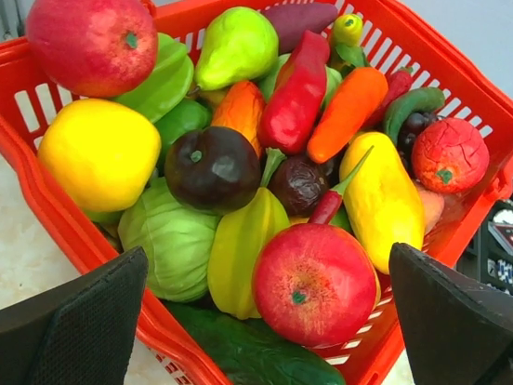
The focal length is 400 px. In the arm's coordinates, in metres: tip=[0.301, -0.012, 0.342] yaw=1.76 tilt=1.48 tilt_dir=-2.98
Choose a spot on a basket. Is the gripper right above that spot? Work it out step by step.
Basket: pixel (2, 86)
Where the gripper would land: (200, 348)
Error right in the picture ≈ -0.158 m
Error up in the picture ≈ 0.145 m
Picture right, in the arm's axes = (cos(yaw), sin(yaw)) = (cos(1.76), sin(1.76)) = (-0.188, 0.982)
Picture up, in the arm's axes = (-sin(yaw), cos(yaw)) = (-0.982, -0.188)
Move = error right × picture right + error up × picture up = -0.158 × (-0.188, 0.982) + 0.145 × (-0.982, -0.188) = (-0.113, -0.182) m
New position = tip + move = (0.301, -0.012) + (-0.113, -0.182) = (0.188, -0.194) m
Distance to move = √((-0.113)² + (-0.182)²) = 0.214 m
Lined up (within 0.02 m)? 0.214 ≥ 0.02, so no
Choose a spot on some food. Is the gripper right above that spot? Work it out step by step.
Food: pixel (451, 150)
Where the gripper would land: (200, 348)
Error right in the picture ≈ 0.180 m
Error up in the picture ≈ 0.158 m
Picture right, in the arm's axes = (cos(yaw), sin(yaw)) = (cos(1.76), sin(1.76)) = (-0.188, 0.982)
Picture up, in the arm's axes = (-sin(yaw), cos(yaw)) = (-0.982, -0.188)
Move = error right × picture right + error up × picture up = 0.180 × (-0.188, 0.982) + 0.158 × (-0.982, -0.188) = (-0.189, 0.147) m
New position = tip + move = (0.301, -0.012) + (-0.189, 0.147) = (0.112, 0.135) m
Distance to move = √((-0.189)² + 0.147²) = 0.239 m
Lined up (within 0.02 m)? 0.239 ≥ 0.02, so no
